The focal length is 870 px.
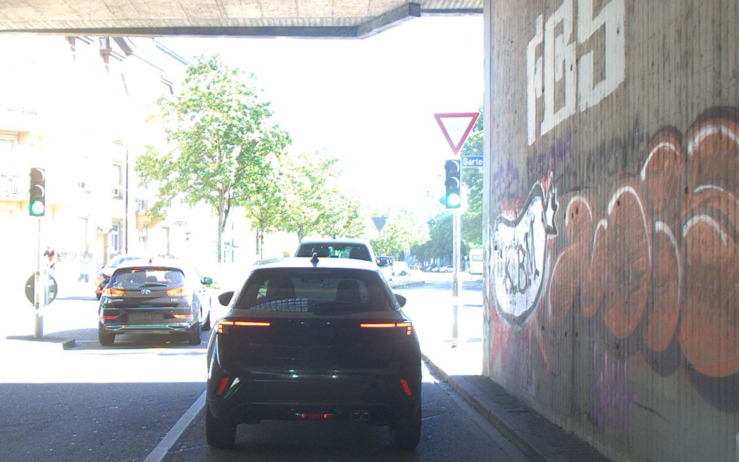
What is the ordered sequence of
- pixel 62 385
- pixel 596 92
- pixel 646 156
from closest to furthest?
pixel 646 156, pixel 596 92, pixel 62 385

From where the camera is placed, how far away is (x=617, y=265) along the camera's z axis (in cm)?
659

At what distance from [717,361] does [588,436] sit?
244cm

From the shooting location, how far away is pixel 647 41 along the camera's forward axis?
6.09 metres

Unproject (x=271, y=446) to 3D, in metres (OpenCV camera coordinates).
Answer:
(-0.73, 1.52, 6.42)

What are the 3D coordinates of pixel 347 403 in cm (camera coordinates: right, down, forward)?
(-16, 123, 647)

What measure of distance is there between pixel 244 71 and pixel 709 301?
52486mm

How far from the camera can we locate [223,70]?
54049 mm

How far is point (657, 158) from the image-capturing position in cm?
587

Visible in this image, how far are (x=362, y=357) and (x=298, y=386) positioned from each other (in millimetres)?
516

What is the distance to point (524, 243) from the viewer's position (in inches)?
376

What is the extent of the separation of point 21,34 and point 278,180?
40077 millimetres

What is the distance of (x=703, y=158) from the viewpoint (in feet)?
17.0

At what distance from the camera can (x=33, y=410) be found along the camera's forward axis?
8542 mm

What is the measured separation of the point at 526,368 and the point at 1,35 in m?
9.17

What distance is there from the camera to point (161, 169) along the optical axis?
50922 mm

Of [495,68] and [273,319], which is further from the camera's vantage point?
[495,68]

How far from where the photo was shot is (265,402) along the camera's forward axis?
21.2 ft

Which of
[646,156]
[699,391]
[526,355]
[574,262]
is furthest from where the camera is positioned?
[526,355]

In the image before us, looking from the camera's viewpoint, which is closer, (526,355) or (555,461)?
(555,461)

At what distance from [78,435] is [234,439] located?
173cm

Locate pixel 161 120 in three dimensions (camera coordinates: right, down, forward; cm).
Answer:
(-1268, -639, 5272)

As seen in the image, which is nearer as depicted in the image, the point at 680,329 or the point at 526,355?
the point at 680,329
